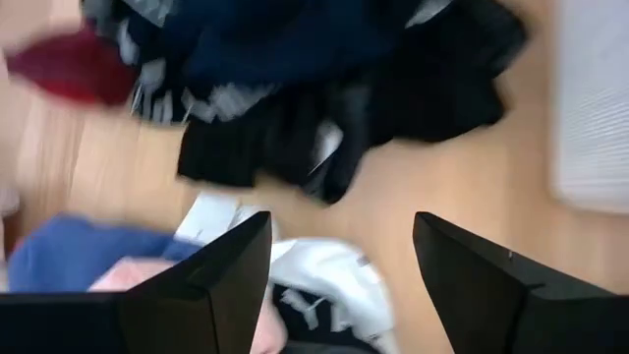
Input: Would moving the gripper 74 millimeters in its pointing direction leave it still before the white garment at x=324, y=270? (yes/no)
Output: yes
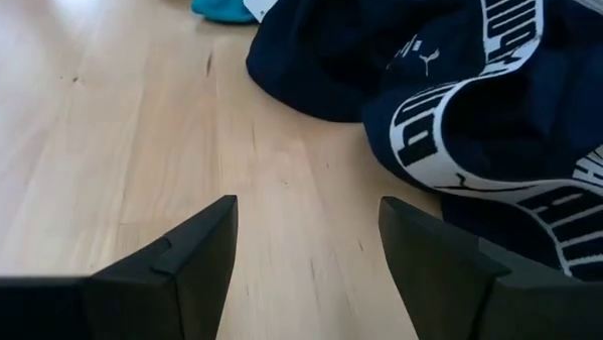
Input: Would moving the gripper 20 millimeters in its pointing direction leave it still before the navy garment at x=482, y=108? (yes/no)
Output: yes
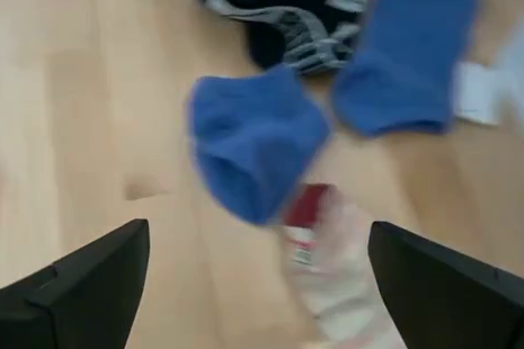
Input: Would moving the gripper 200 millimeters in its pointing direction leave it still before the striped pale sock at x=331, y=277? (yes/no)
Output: no
